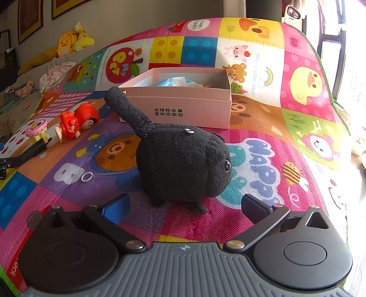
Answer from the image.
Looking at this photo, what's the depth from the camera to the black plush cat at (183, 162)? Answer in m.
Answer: It's about 0.129 meters away.
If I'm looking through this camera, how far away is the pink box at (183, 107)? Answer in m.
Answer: 0.266 meters or so.
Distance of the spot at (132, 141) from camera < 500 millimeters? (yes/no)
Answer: yes
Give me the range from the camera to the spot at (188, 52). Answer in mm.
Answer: 434 millimeters from the camera.
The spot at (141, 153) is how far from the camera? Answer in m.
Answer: The camera is 0.141 meters from the spot at (141, 153).
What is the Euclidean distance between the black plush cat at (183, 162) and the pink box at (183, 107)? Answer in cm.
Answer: It comes to 15.9 centimeters.
